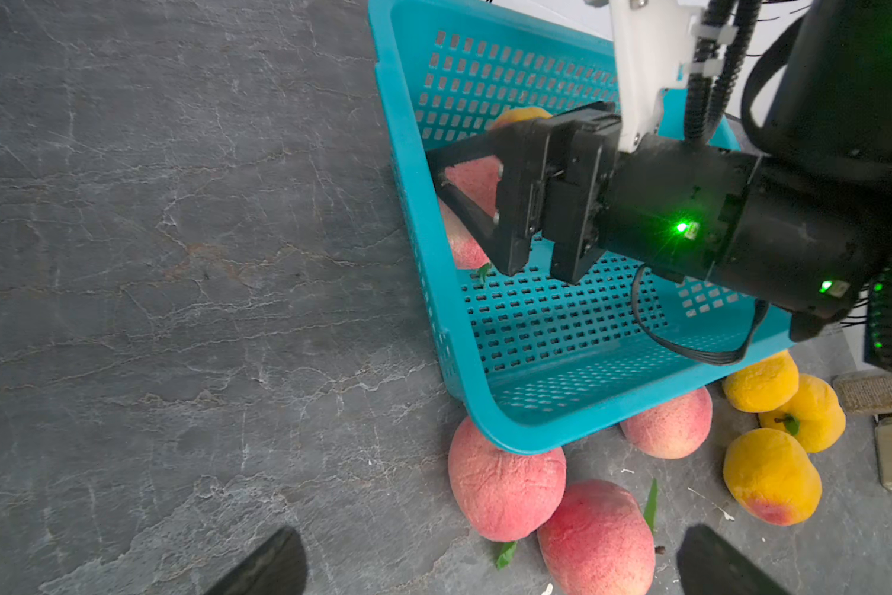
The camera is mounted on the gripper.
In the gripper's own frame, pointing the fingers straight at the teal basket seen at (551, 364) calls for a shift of 5 centimeters right and 10 centimeters down.
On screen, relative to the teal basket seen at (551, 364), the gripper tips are lower.
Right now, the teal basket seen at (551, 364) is 25 centimeters from the gripper tips.
